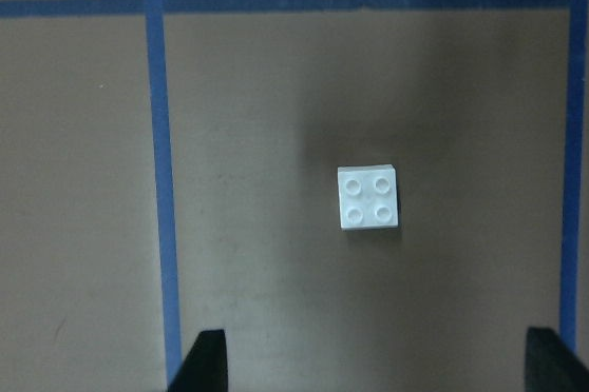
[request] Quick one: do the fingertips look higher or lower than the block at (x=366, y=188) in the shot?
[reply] In the shot, the fingertips appear lower than the block at (x=366, y=188).
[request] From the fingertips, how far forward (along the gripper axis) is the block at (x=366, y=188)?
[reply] Roughly 10.4 cm ahead of the tips.
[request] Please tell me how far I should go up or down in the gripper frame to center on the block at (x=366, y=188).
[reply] Should be 3.0 cm up.
